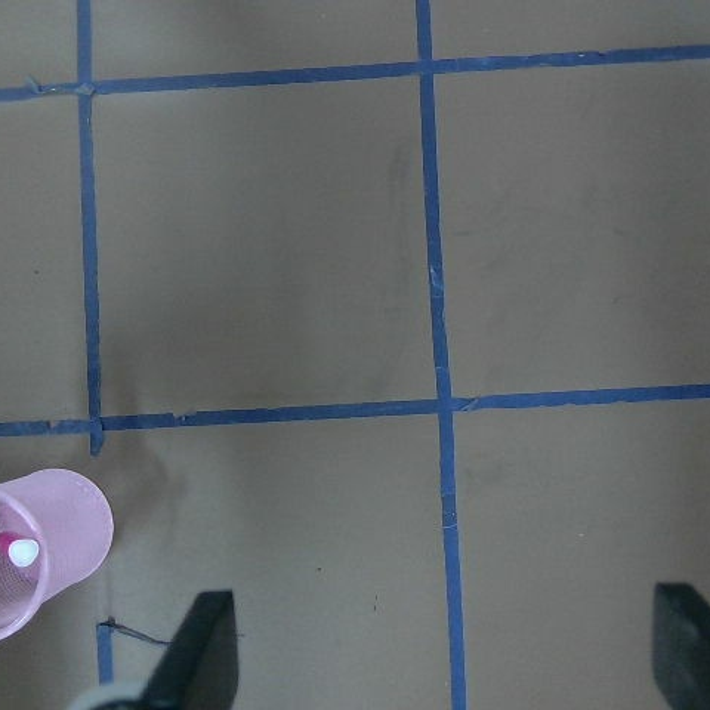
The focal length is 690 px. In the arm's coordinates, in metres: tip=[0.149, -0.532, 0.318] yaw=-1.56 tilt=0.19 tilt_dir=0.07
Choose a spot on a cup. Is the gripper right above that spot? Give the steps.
Cup: pixel (62, 518)
Going straight down, the gripper lands at: (414, 475)
Error right in the image ≈ -0.214 m
Error up in the image ≈ -0.015 m
Image right, in the arm's axes = (cos(yaw), sin(yaw)) = (cos(-1.56), sin(-1.56)) = (0.011, -1.000)
Image up, in the arm's axes = (-sin(yaw), cos(yaw)) = (1.000, 0.011)
Move = error right × image right + error up × image up = -0.214 × (0.011, -1.000) + (-0.015) × (1.000, 0.011) = (-0.017, 0.214) m
Target = tip + move = (0.149, -0.532) + (-0.017, 0.214) = (0.132, -0.318) m
Distance to move = √((-0.017)² + 0.214²) = 0.215 m
Lined up (within 0.02 m)? 0.215 ≥ 0.02, so no
